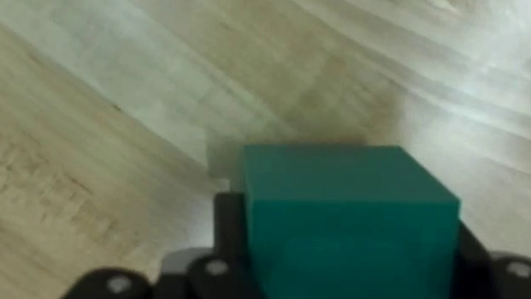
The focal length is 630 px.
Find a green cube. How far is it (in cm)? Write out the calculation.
Pixel: (349, 285)
Endpoints: (250, 262), (453, 262)
Span in pixels = 453 - 250 = 203 px
True span ≈ 4.5 cm
Depth = focal length · true span / span in pixels = 630 · 4.5 / 203 = 14.0 cm
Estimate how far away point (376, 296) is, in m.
0.13
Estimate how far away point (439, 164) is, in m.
0.18
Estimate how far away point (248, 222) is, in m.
0.14
